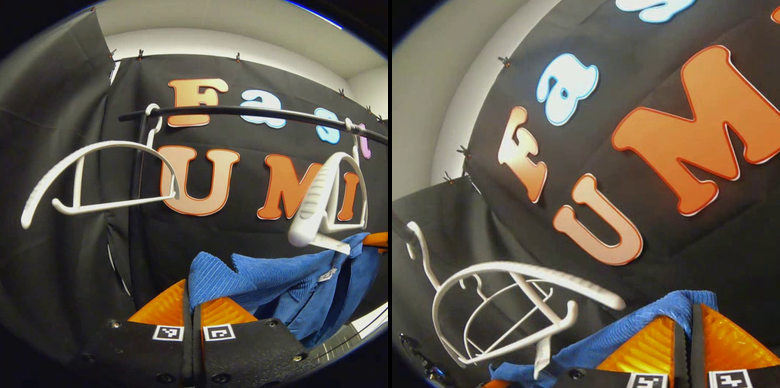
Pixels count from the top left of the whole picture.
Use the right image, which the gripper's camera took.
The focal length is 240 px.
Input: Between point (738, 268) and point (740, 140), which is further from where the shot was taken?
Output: Point (738, 268).
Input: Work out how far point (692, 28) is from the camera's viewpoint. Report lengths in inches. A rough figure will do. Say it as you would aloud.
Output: Fifteen inches.
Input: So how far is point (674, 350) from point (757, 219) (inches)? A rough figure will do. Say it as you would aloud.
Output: Twenty inches.
